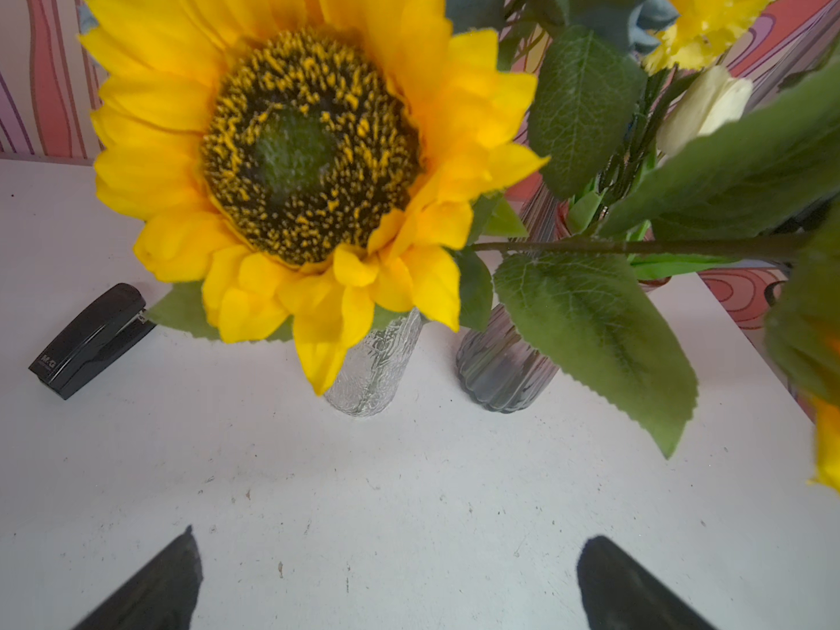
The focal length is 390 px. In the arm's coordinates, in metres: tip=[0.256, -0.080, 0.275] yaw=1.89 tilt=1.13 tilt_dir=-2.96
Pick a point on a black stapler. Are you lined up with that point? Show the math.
Black stapler: at (90, 340)
Spot straight below the gripper: (296, 619)
Error right in the image ≈ -0.204 m
Error up in the image ≈ 0.184 m
Image right, in the arm's axes = (cos(yaw), sin(yaw)) = (cos(1.89), sin(1.89)) = (-0.314, 0.949)
Image up, in the arm's axes = (-sin(yaw), cos(yaw)) = (-0.949, -0.314)
Move = error right × image right + error up × image up = -0.204 × (-0.314, 0.949) + 0.184 × (-0.949, -0.314) = (-0.111, -0.251) m
Goal = tip + move = (0.256, -0.080) + (-0.111, -0.251) = (0.145, -0.331) m
Distance to move = √((-0.111)² + (-0.251)²) = 0.274 m
Lined up (within 0.02 m)? 0.274 ≥ 0.02, so no
